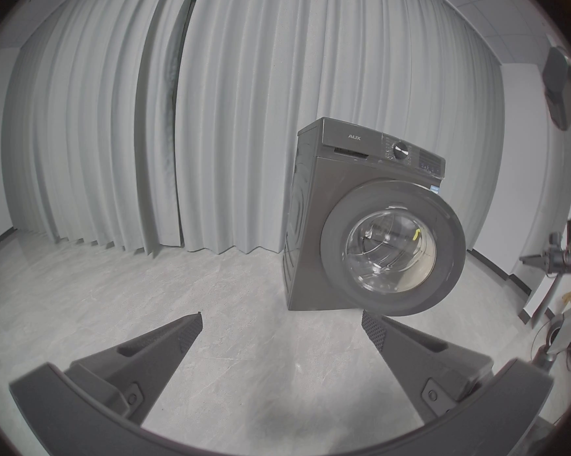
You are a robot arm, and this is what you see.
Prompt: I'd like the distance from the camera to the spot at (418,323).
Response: 749 millimeters

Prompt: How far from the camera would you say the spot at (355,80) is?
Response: 792 millimeters

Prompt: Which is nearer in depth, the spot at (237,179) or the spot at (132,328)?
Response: The spot at (132,328)

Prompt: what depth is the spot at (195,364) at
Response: 484 millimeters

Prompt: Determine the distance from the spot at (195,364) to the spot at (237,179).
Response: 967 millimeters

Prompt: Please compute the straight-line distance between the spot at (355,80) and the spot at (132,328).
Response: 1780 millimeters

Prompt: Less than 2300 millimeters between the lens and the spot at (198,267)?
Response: Yep

